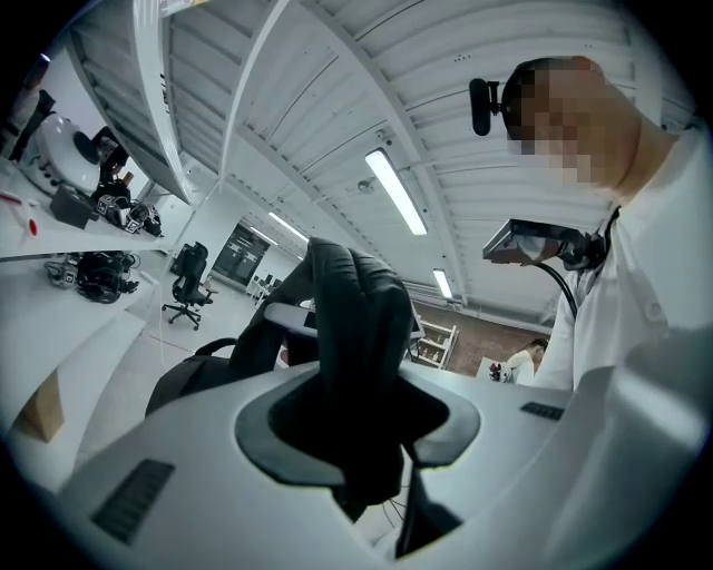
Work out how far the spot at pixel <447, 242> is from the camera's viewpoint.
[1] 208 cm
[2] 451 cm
1
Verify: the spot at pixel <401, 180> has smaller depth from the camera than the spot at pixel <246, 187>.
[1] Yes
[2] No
1
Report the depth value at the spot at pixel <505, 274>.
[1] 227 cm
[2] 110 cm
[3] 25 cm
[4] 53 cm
1
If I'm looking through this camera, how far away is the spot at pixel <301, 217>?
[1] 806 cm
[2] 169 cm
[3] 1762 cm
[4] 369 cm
4
